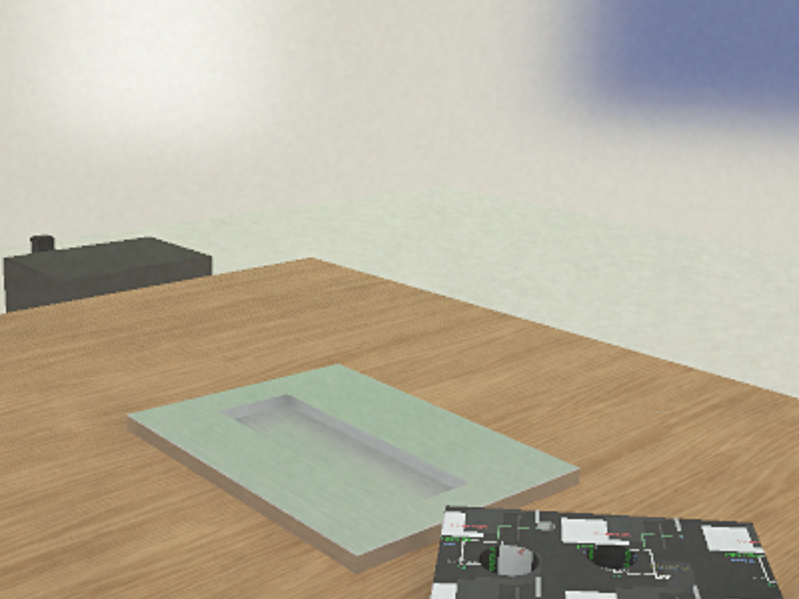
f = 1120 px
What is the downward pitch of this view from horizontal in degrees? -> 16
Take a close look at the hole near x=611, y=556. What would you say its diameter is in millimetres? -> 18
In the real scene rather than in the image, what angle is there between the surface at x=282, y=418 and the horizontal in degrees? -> 1
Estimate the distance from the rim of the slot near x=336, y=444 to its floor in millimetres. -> 6
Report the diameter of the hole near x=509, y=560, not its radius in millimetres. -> 21
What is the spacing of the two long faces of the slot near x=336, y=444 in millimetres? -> 41
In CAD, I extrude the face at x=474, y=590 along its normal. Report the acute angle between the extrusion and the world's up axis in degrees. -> 0
